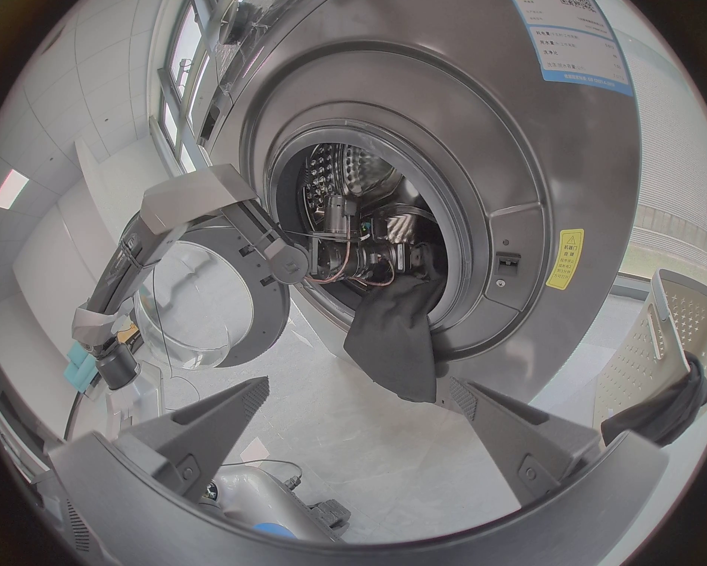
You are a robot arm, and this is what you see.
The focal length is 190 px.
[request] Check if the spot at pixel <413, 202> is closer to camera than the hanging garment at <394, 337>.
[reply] No
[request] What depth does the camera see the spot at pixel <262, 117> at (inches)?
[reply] ~7.1 in
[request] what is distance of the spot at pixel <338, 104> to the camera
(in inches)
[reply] ~5.3 in
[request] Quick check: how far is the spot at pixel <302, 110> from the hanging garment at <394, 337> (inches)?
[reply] ~12.4 in
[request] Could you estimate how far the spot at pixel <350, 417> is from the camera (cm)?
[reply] ~50.1 cm
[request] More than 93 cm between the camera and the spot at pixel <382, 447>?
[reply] No
